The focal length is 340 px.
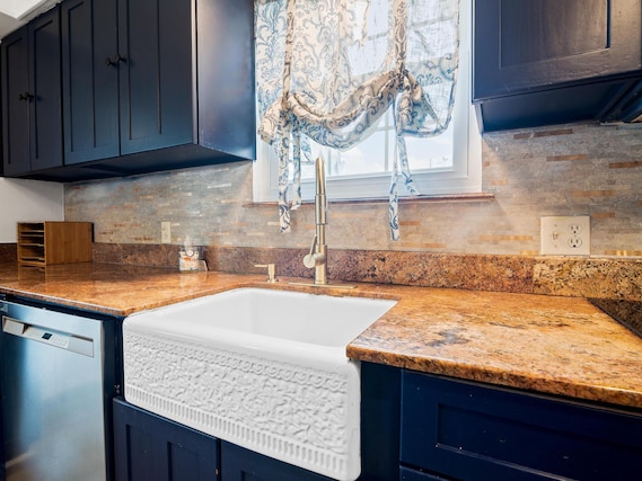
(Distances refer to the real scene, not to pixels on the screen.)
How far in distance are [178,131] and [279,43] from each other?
548mm

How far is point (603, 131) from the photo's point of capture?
963 millimetres

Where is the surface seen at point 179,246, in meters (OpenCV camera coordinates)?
(-0.73, 0.03, 1.77)

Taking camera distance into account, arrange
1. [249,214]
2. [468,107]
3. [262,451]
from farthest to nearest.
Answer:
[249,214] > [468,107] > [262,451]

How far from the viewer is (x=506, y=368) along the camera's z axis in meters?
0.51

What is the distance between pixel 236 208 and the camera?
5.22 feet

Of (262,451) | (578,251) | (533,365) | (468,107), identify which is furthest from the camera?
(468,107)

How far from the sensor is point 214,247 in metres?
1.65

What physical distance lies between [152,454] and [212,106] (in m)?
1.16

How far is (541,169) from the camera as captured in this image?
1038mm

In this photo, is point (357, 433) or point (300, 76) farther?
point (300, 76)

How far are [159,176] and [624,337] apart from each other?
6.37 ft

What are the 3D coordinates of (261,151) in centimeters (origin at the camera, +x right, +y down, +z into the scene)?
(-27, -40, 155)

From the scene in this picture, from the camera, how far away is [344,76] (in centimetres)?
123

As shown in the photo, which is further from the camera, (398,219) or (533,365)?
(398,219)

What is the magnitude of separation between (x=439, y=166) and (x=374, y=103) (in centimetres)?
33

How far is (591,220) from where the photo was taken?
0.98 meters

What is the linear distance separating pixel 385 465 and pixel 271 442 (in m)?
0.21

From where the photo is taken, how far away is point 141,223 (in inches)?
75.4

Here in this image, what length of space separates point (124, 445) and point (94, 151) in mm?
1277

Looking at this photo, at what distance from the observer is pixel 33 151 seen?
185 cm

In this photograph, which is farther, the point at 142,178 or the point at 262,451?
the point at 142,178

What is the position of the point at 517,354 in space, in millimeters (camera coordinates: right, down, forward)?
(322, 187, 561)
